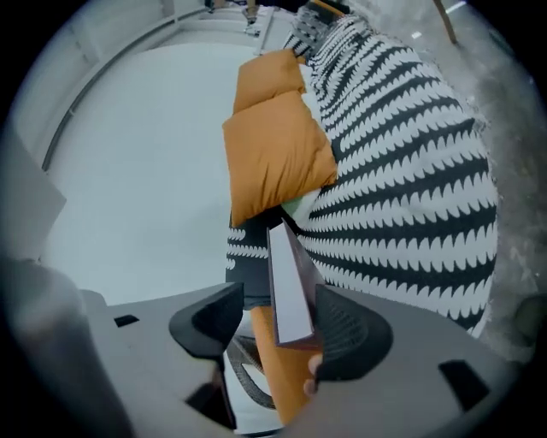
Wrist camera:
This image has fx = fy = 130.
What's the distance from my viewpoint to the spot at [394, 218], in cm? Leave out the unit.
17.4
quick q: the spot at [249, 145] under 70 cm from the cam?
yes
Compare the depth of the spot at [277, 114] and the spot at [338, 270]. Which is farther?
spot at [277, 114]
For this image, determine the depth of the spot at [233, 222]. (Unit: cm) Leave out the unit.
45.7
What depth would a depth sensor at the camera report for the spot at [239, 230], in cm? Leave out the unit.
55.3
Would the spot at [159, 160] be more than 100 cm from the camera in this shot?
no
